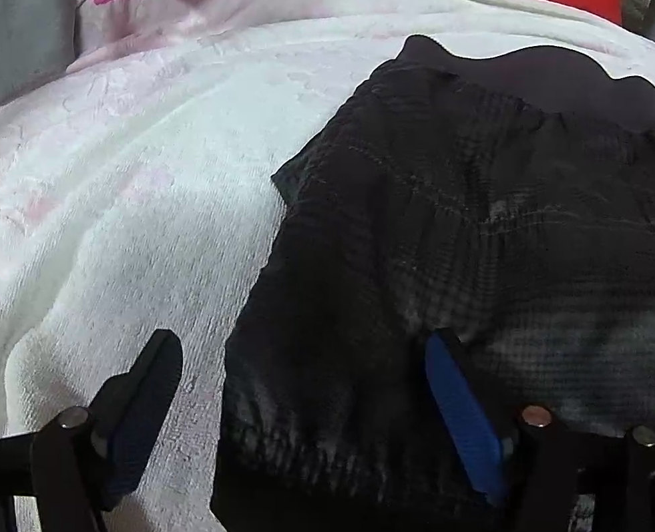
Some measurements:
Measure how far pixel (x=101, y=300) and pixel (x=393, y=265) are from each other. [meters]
I'd say 0.14 m.
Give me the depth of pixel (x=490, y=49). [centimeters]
It's 34 cm away.
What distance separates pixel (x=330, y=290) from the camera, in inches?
Somewhere near 5 in.
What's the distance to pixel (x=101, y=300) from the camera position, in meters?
It's 0.17 m away.
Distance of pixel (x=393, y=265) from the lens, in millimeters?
About 125 mm.
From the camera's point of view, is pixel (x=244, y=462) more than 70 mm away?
yes
